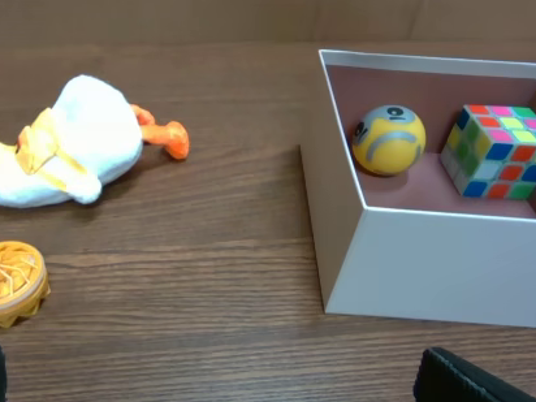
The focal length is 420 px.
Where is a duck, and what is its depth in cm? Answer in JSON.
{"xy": [74, 151], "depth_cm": 30.2}
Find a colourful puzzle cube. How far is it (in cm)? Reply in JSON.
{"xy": [502, 150], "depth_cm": 32.3}
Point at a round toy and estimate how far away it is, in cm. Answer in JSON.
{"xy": [389, 133], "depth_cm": 33.4}
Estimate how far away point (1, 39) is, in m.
0.54
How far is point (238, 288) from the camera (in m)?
0.28
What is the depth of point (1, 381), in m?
0.10
